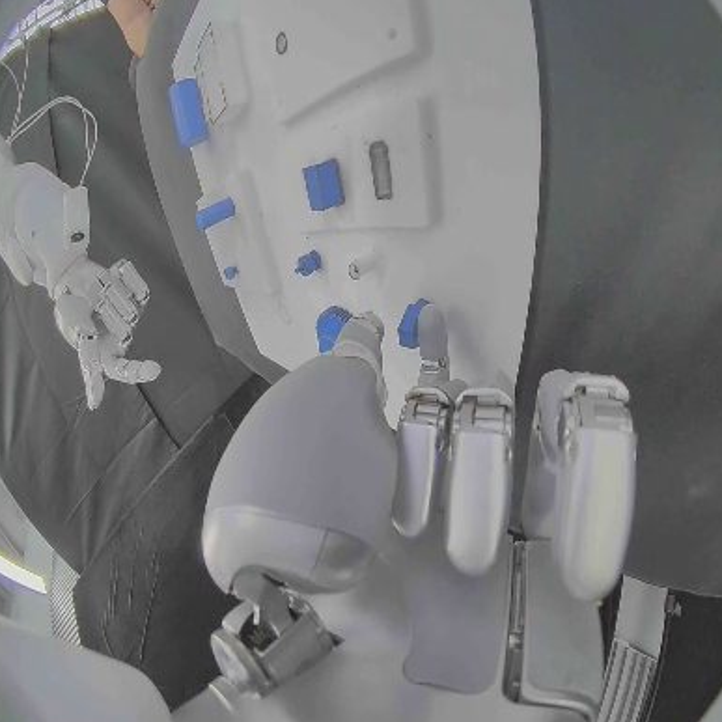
The camera sees the board at x=469, y=133 at a depth of 0.092 meters.
The Euclidean distance from the spot at pixel x=362, y=88 to the board at x=469, y=133 measures 0.064 meters.
The depth of the spot at pixel x=305, y=334 is 0.282 meters.
From the viewpoint of this photo, the spot at pixel x=262, y=282 is 0.266 meters away.
Given the spot at pixel x=249, y=200 and the spot at pixel x=405, y=112, the farther one from the lens is the spot at pixel x=249, y=200.
